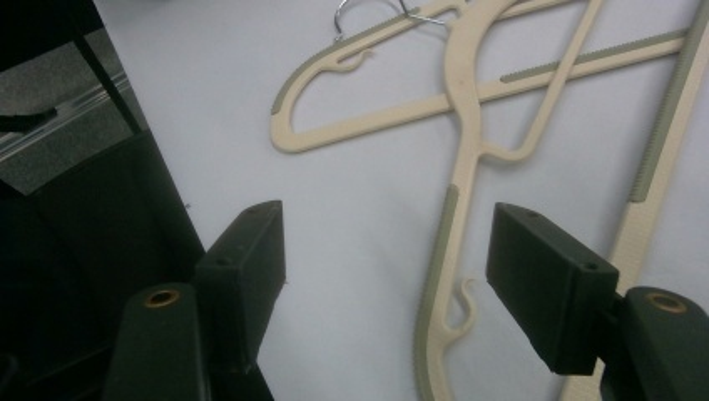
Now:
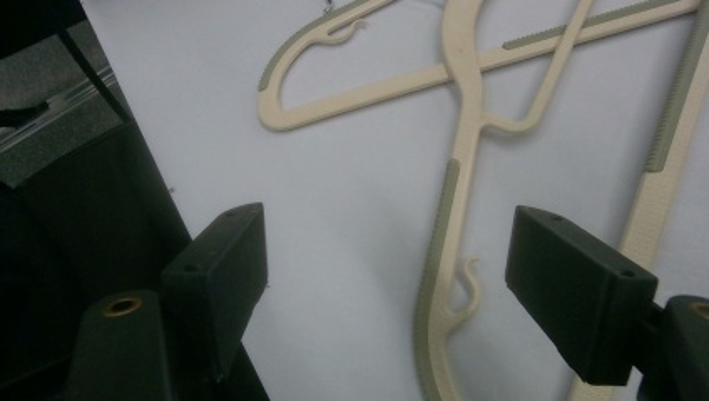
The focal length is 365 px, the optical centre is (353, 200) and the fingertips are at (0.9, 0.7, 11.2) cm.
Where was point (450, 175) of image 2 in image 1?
[450, 201]
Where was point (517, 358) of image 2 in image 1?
[509, 373]
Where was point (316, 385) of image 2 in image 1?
[322, 395]
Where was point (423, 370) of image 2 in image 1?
[422, 381]
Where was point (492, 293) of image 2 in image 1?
[486, 311]
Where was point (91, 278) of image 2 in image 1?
[103, 288]
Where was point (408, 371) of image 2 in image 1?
[408, 383]
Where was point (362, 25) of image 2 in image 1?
[369, 55]
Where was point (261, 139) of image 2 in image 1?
[273, 160]
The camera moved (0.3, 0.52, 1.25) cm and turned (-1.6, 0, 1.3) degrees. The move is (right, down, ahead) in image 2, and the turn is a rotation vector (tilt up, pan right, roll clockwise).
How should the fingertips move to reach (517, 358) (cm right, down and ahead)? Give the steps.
Match in image 1: (509, 373)
Lens distortion: small
Corrected for the turn = (509, 373) rotated by (1.6, 0, -1.3) degrees = (511, 357)
Parallax in x = 511 − 517 = -6 px, too small to triangulate
Depth by eye ≈ 13.8 cm
Right of the camera = (x − centre x) × depth / focal length = (517 − 353) × 13.8 / 365 = 6.2 cm
Down from the camera = (y − centre y) × depth / focal length = (358 − 200) × 13.8 / 365 = 6.0 cm
Offset = (right, down, depth) − fingertips = (6.2, 6.0, 13.8) − (0.9, 0.7, 11.2) = (5.3, 5.3, 2.6) cm
Between the fingers? no
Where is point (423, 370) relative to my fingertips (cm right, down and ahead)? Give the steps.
Match in image 1: (422, 381)
Lens distortion: small
Corrected for the turn = (422, 381) rotated by (1.6, 0, -1.3) degrees = (425, 367)
Parallax in y = 367 − 370 = -3 px, too small to triangulate
Depth by eye ≈ 14.1 cm
Right of the camera = (x − centre x) × depth / focal length = (423 − 353) × 14.1 / 365 = 2.7 cm
Down from the camera = (y − centre y) × depth / focal length = (370 − 200) × 14.1 / 365 = 6.6 cm
Offset = (right, down, depth) − fingertips = (2.7, 6.6, 14.1) − (0.9, 0.7, 11.2) = (1.8, 5.9, 2.9) cm
Between the fingers? no
